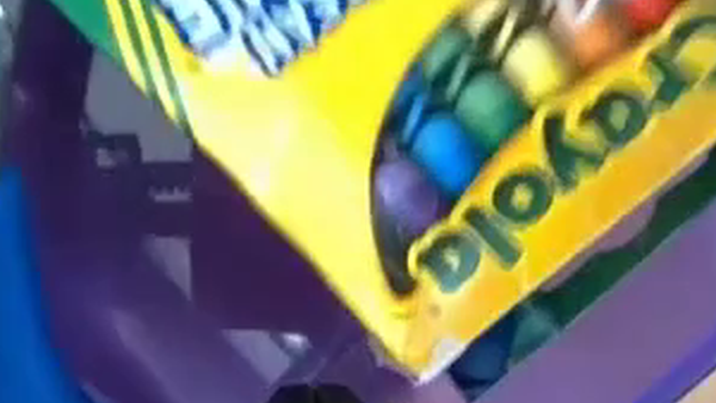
depth gap the point at column 120, row 354 vs the yellow crayon box at pixel column 471, row 67:
3.1 cm
distance camera to the point at column 309, row 234:
10.2 cm
the point at column 156, row 275 depth from viewpoint:
13.0 cm
front-most of the point at column 626, row 1, the point at column 91, row 387:
the point at column 626, row 1
